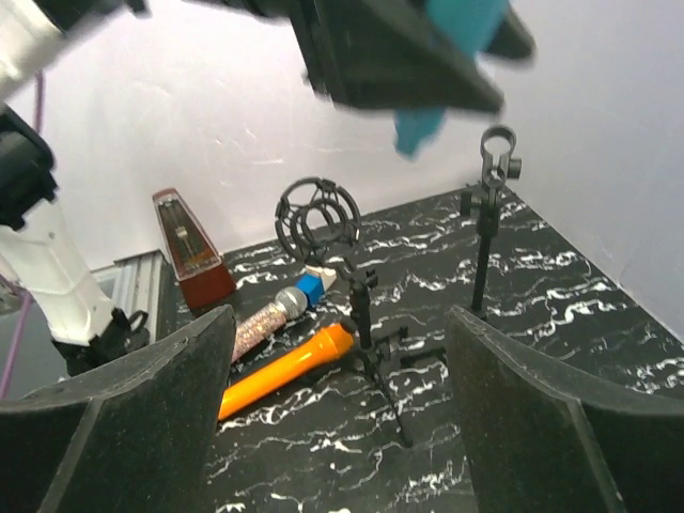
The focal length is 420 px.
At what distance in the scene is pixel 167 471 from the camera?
0.299 ft

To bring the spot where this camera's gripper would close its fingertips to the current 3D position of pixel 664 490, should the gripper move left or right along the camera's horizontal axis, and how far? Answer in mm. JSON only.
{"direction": "right", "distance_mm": 42}

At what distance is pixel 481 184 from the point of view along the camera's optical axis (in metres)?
0.376

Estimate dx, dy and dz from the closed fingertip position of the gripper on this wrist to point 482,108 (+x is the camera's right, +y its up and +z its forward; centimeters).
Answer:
(6.9, 9.3, 5.2)

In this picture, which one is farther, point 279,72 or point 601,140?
point 279,72

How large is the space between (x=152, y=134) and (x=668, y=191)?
789mm

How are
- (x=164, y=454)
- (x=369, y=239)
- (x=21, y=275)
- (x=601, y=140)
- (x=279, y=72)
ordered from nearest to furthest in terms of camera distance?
(x=164, y=454) → (x=21, y=275) → (x=601, y=140) → (x=279, y=72) → (x=369, y=239)

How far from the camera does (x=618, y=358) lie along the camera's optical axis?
57.0 centimetres

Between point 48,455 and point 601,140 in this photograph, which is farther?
point 601,140

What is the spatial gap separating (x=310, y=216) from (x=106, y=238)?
1.340 feet

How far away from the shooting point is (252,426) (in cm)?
56.4

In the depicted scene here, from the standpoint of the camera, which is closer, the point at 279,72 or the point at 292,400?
the point at 292,400

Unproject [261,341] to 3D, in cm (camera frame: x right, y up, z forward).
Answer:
(-13.0, -12.9, 66.9)

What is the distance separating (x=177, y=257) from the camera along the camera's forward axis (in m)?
0.689

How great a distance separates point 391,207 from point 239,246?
1.074 ft

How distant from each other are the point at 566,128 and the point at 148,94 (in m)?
0.691

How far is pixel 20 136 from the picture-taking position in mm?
387

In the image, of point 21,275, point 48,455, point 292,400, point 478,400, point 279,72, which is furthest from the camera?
point 279,72

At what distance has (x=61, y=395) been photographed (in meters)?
0.070

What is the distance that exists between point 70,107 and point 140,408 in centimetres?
75.5

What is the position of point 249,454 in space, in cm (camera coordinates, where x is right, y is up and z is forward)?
(-12.0, -25.0, 53.6)

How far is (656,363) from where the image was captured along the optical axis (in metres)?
0.557

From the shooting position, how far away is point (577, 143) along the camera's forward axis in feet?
2.213

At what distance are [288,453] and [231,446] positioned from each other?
7.9 cm

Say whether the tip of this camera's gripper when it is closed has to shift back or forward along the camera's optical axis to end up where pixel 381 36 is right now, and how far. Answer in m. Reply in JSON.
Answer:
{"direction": "forward", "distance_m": 0.037}

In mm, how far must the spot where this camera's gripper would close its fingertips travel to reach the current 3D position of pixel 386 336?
498

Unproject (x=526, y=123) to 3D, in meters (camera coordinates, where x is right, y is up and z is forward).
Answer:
(0.346, 0.259, 0.785)
